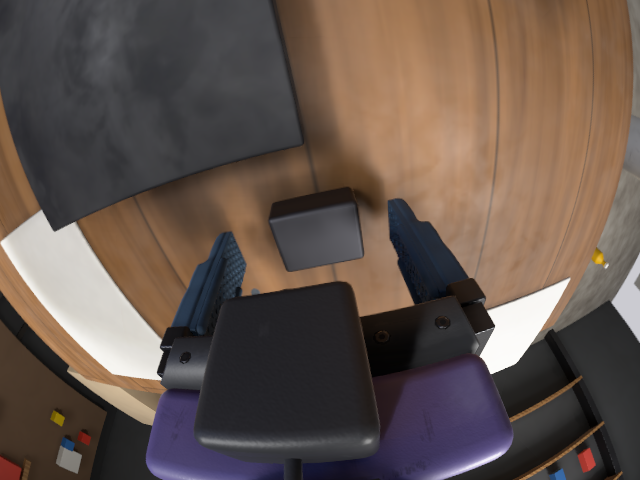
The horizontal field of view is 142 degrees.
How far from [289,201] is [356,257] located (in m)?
0.054

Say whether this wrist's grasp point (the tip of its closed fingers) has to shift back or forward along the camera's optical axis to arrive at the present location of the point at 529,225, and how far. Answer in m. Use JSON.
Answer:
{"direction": "forward", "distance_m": 0.026}

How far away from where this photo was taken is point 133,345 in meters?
0.254

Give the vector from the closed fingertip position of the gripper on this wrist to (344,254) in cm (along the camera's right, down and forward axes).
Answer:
(2.0, 1.3, 0.1)

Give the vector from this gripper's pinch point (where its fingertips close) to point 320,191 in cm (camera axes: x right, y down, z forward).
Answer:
(0.5, -2.7, 0.2)

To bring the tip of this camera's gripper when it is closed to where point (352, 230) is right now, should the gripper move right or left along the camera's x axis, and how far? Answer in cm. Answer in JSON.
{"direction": "right", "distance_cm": 2.4}

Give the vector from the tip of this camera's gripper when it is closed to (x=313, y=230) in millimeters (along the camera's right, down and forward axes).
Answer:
(1, -2, -10)

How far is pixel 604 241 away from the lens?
129.8cm

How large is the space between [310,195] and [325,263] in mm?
43

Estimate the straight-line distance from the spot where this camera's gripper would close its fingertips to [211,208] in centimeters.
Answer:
7.0

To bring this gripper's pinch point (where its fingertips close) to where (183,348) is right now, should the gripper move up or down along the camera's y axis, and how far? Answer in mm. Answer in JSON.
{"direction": "down", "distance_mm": 40}

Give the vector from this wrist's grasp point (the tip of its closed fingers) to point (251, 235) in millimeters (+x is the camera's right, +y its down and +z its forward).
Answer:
(-43, 0, 18)

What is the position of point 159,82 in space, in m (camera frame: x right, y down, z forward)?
(-0.072, -0.071, 0.086)

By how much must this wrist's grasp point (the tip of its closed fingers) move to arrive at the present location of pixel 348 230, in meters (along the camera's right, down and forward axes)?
(0.021, -0.002, -0.009)

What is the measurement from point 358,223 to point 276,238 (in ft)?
0.159

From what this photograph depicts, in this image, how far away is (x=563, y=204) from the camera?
0.172 metres

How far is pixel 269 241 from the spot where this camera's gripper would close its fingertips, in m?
0.038

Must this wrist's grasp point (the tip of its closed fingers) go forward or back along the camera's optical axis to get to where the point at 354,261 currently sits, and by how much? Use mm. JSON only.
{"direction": "forward", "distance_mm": 36}

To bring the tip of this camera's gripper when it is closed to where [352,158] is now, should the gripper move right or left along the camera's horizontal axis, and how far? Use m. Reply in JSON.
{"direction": "right", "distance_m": 0.024}

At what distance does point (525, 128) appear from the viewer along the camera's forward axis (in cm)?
13.5
